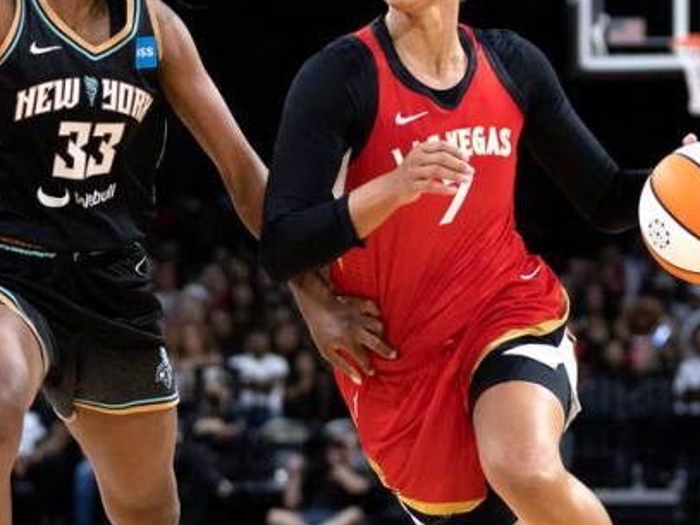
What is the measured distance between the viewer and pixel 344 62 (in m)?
4.88

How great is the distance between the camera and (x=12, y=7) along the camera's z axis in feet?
16.7

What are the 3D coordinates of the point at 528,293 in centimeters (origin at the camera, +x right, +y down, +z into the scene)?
(38, 7, 491)

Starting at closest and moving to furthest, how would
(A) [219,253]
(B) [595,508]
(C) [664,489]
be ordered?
1. (B) [595,508]
2. (C) [664,489]
3. (A) [219,253]

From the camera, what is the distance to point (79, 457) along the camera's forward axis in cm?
1714

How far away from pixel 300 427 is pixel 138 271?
36.9 feet

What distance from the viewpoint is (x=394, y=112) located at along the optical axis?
193 inches

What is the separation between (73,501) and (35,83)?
12529 mm

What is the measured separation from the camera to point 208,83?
17.5ft

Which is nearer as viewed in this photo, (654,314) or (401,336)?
(401,336)

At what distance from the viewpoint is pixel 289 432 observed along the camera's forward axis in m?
16.4

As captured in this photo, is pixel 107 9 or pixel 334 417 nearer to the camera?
pixel 107 9

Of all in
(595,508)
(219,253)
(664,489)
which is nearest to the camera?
(595,508)

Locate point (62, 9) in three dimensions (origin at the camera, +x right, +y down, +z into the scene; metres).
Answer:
(-0.64, -0.56, 5.16)

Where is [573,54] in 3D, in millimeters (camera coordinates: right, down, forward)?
(1421, -1323, 14722)

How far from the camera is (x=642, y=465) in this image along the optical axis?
16181mm

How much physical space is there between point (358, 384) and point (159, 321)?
0.53 m

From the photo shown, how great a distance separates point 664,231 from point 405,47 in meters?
0.69

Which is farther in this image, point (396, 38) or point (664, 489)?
point (664, 489)

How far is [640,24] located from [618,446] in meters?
3.08

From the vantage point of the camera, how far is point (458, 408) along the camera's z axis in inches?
191

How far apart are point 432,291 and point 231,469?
1180 cm

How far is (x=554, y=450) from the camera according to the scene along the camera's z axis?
15.1 ft
